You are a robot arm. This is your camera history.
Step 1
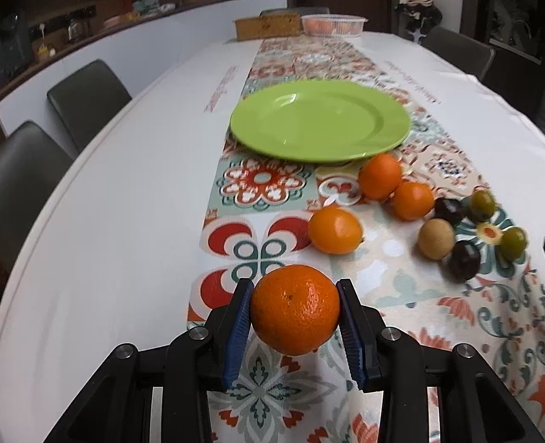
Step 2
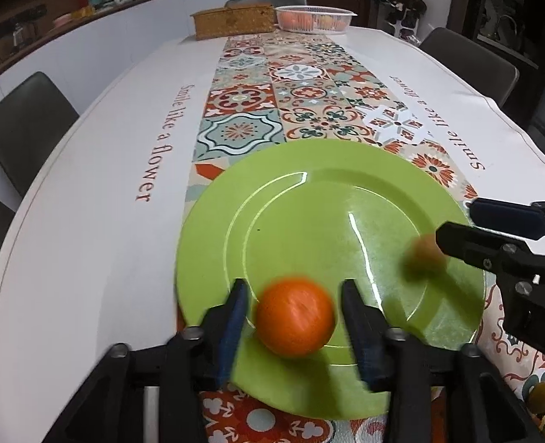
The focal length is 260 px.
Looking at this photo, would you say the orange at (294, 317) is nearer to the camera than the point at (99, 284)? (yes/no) yes
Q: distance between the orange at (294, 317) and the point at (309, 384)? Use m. 0.058 meters or so.
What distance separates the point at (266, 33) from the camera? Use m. 0.636 meters, roughly.
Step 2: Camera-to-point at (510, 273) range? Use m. Depth: 0.064 meters.
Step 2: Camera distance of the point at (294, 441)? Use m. Its depth is about 0.105 meters.
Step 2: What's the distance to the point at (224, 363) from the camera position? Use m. That's 0.066 meters.
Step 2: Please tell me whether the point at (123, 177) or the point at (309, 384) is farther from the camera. Looks like the point at (123, 177).
